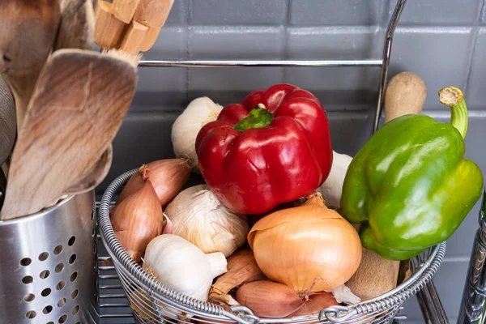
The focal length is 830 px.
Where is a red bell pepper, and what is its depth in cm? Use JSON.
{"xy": [266, 150], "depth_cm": 55.4}
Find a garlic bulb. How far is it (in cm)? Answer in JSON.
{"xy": [206, 221], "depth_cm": 57.0}
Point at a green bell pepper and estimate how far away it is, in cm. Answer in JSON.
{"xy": [412, 182], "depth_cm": 54.5}
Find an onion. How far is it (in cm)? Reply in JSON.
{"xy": [306, 247], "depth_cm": 52.9}
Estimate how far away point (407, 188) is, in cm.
54.5
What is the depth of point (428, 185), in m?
0.544
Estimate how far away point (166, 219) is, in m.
0.582
